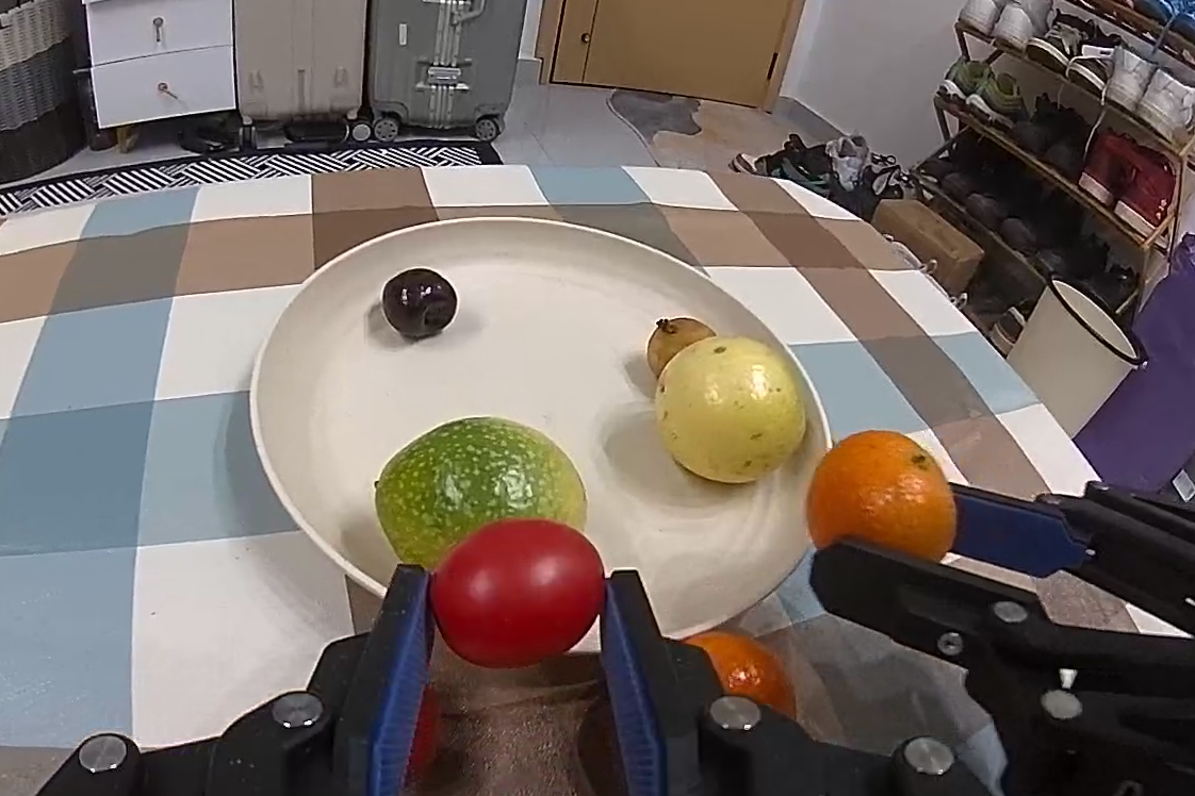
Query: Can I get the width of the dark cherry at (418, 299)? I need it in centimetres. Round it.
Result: 3 centimetres.
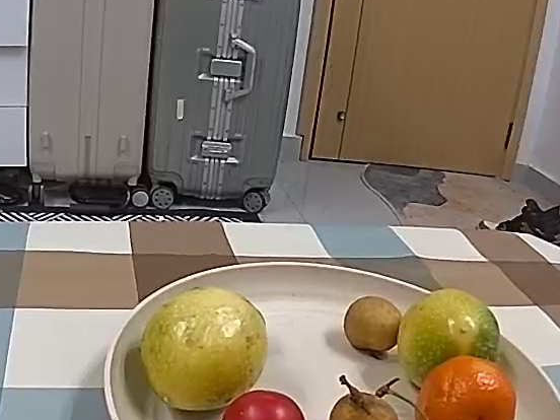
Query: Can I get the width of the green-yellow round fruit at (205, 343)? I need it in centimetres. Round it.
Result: 5 centimetres.
